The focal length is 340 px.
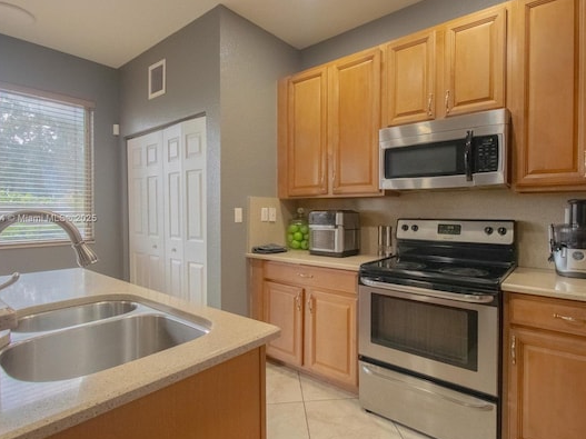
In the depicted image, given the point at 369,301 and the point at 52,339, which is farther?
the point at 369,301

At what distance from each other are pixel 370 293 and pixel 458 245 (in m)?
0.69

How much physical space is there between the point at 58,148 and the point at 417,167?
3.19 metres

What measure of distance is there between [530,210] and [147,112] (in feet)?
10.5

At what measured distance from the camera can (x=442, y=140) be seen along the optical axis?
1961 millimetres

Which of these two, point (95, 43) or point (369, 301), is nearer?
point (369, 301)

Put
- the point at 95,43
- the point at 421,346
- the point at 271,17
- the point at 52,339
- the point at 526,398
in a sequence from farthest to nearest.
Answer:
the point at 95,43 → the point at 271,17 → the point at 421,346 → the point at 526,398 → the point at 52,339

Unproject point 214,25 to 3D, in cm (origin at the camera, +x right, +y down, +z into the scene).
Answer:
(-58, -143, 254)

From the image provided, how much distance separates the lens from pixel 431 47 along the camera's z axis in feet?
6.70

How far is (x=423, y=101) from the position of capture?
2.08 m

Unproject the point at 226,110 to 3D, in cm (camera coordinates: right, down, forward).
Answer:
(-49, -81, 254)

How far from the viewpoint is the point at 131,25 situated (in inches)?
109

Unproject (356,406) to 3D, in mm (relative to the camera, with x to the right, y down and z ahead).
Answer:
(398, 1163, 2099)

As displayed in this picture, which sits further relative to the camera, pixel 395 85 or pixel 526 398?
pixel 395 85

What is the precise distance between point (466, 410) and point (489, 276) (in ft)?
2.22

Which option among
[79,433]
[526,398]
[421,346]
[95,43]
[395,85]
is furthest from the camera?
[95,43]

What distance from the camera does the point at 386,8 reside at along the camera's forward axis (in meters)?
2.47

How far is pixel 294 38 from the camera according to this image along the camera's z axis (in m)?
2.91

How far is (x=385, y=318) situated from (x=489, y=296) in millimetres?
588

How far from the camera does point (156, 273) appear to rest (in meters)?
3.29

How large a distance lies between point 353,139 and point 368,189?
387 mm

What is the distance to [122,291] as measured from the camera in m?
1.43

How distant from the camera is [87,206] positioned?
11.4 ft
